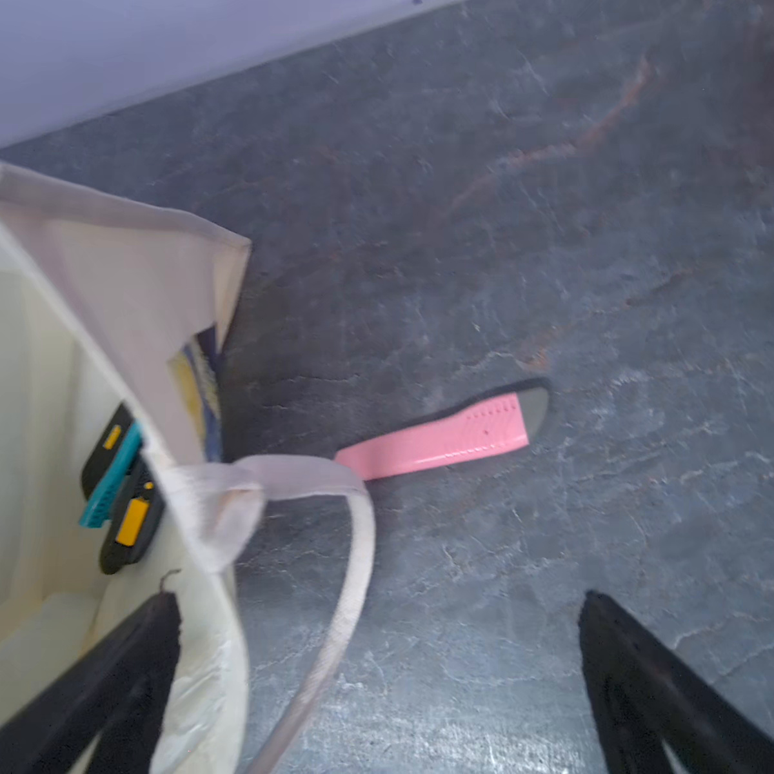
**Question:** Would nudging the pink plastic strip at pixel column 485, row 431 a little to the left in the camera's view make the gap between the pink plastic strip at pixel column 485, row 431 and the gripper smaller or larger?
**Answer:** smaller

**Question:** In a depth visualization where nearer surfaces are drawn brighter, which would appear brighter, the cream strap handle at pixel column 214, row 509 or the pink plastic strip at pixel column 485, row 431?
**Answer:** the cream strap handle

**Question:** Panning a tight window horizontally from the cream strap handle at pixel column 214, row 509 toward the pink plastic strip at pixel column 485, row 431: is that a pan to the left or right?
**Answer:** right

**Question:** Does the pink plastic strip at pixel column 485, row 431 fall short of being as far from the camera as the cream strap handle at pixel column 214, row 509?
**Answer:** no

